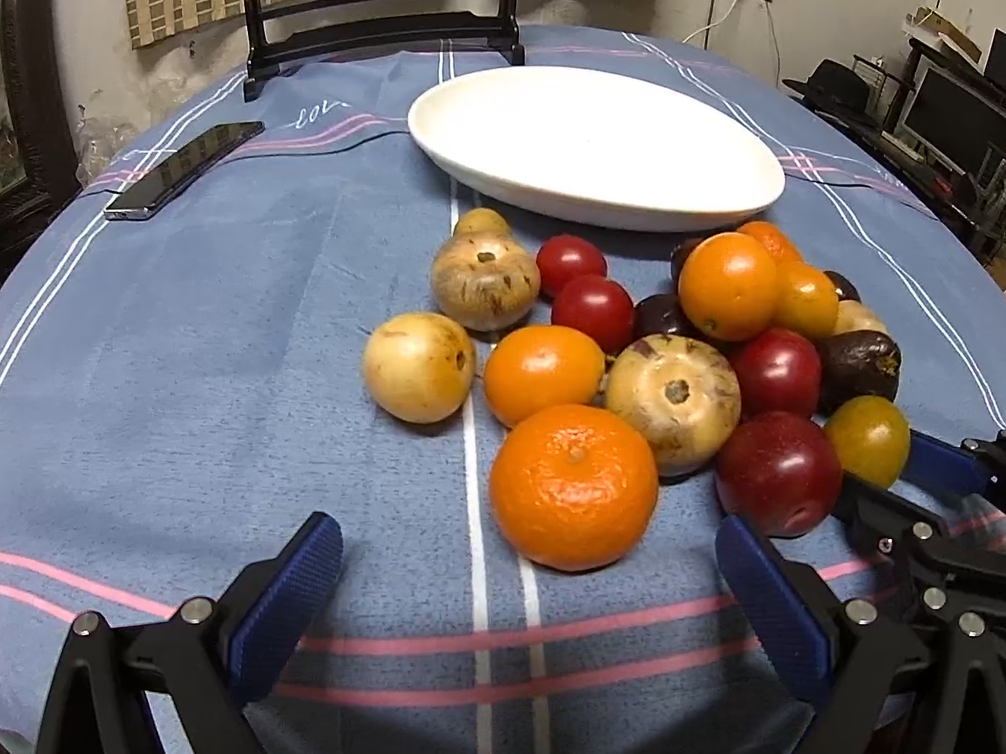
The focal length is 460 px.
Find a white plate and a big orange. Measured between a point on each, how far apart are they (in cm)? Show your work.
White plate: at (570, 143), depth ≈ 29.4 cm
Big orange: at (574, 484), depth ≈ 10.6 cm
Difference across the image ≈ 19.5 cm
Depth difference = 29.4 - 10.6 = 18.8 cm
Distance = sqrt(difference across the image^2 + depth difference^2) = sqrt(19.5^2 + 18.8^2) = 27.1 cm
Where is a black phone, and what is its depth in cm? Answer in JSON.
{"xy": [210, 147], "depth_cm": 28.7}
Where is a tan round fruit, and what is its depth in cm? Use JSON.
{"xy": [670, 386], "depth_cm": 13.5}
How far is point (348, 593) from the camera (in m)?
0.110
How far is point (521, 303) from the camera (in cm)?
16.8
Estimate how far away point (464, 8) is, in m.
0.882
